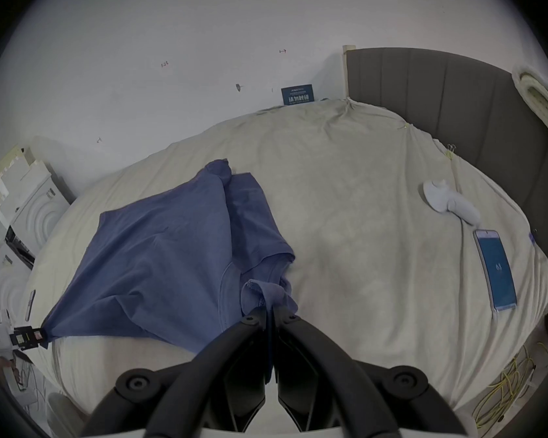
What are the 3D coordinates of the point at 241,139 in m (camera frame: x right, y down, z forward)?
(-0.115, -0.279, 0.609)

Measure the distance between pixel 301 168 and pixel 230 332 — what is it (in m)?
0.380

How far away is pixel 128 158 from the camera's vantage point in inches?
37.10

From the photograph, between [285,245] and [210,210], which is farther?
[210,210]

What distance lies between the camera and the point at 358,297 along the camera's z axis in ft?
0.657

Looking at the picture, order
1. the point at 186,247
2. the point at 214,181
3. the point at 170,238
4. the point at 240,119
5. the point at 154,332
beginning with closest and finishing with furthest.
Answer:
the point at 154,332, the point at 186,247, the point at 170,238, the point at 214,181, the point at 240,119

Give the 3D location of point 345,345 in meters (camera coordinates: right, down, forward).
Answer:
(0.081, 0.140, 0.166)

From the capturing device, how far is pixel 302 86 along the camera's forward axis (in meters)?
0.864

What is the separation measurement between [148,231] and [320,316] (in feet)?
1.157

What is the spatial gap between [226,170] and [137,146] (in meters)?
0.973

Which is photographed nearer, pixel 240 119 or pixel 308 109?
pixel 308 109

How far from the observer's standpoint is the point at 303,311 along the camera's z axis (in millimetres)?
204

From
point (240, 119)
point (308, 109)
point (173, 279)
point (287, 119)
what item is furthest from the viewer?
point (240, 119)

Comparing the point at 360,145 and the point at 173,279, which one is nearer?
the point at 173,279

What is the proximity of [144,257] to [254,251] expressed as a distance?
8.09 inches

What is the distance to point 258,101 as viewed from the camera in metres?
0.896

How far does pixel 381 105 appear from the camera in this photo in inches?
23.02

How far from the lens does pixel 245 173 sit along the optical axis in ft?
1.369

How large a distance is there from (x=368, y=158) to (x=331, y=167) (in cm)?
9.9

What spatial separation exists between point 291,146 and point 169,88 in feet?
2.759

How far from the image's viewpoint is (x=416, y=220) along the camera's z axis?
0.248m

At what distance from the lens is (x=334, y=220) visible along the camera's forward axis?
28.8cm

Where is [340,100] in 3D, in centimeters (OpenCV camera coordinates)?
(33.1, -59.1, 77.1)
